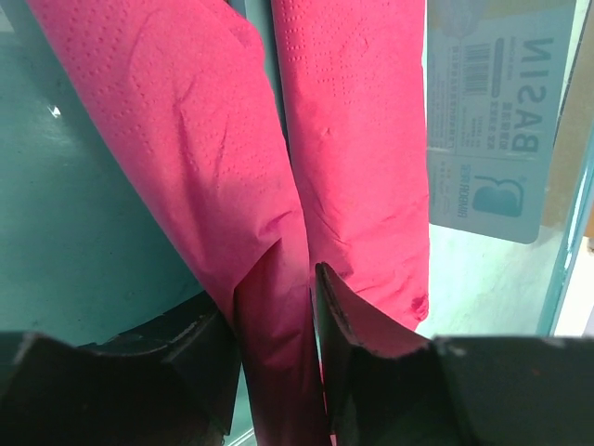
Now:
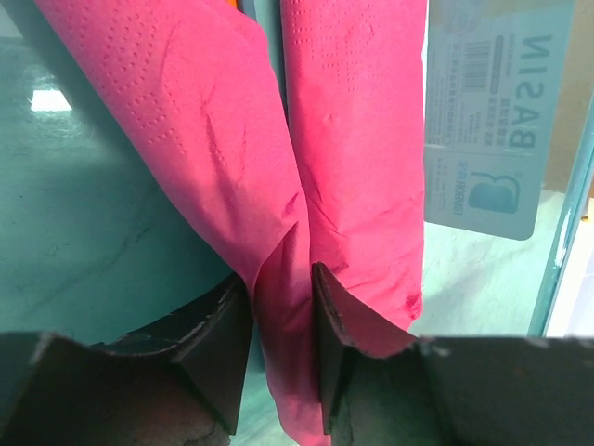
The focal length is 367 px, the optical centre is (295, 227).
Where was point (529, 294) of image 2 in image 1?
[536, 296]
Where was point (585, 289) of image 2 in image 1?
out of view
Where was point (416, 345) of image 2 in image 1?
on the gripper
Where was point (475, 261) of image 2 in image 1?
[481, 265]
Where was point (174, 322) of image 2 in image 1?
on the gripper
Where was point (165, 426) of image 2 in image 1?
on the gripper
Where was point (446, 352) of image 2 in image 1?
on the gripper
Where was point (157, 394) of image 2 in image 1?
on the gripper
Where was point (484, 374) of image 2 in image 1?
on the gripper
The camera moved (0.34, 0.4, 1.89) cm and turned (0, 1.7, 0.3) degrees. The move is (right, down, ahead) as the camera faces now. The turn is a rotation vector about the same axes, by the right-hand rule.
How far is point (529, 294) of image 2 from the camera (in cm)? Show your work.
Same point in image 1: (536, 296)
Lens distortion: small
With the camera's turn undone = (536, 296) rotated by (0, -1.7, -0.3) degrees = (521, 293)
Shift in x = 521 - 529 = -8 px, too small to triangulate
Depth: about 45.2 cm
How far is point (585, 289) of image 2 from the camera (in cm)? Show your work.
Same point in image 1: out of view, so can't triangulate
Depth: about 71.2 cm
